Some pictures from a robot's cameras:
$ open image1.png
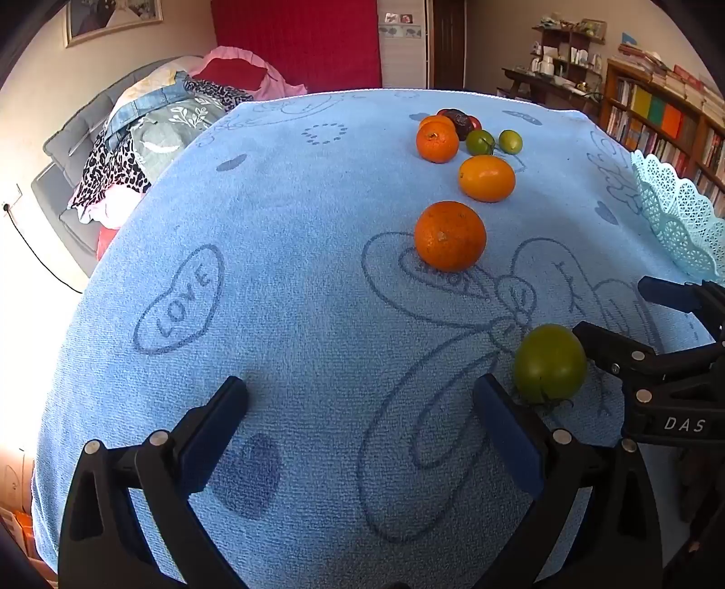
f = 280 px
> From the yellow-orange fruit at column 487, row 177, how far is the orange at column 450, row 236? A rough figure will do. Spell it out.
Eighty-one millimetres
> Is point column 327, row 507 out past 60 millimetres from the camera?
Yes
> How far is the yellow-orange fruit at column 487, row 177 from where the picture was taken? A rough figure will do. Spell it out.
One hundred sixty-eight millimetres
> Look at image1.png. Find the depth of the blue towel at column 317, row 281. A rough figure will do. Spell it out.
One hundred forty-four millimetres
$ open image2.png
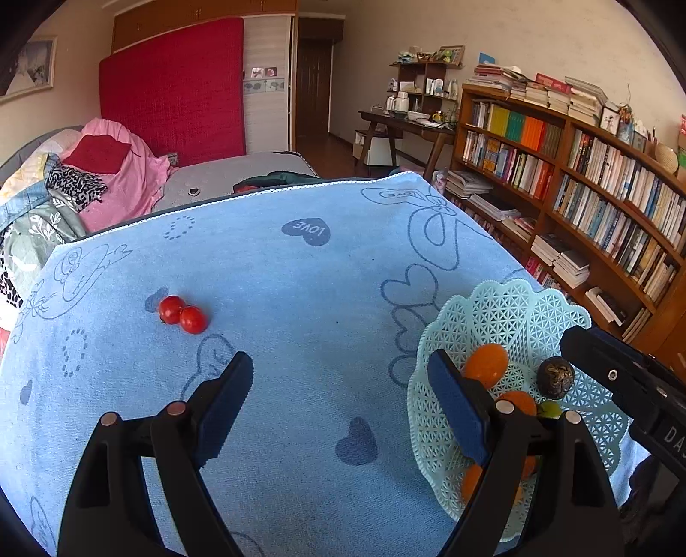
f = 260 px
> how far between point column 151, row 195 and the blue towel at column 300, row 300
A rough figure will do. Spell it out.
One thousand six hundred nineteen millimetres
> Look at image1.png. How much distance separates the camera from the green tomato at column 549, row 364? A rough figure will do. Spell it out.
Eighty-eight millimetres
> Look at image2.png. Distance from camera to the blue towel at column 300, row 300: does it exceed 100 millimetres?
Yes
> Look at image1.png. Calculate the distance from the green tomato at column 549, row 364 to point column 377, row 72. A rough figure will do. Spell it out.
Three thousand two hundred thirty-nine millimetres
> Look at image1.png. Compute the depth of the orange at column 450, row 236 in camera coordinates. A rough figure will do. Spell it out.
One hundred twenty-eight millimetres
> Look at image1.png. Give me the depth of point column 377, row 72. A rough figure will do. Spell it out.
Two thousand two hundred thirty-one millimetres
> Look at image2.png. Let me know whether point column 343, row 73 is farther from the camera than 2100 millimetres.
Yes
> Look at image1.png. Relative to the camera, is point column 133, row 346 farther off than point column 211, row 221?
No
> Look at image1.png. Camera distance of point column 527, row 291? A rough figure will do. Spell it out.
One hundred thirty-nine millimetres
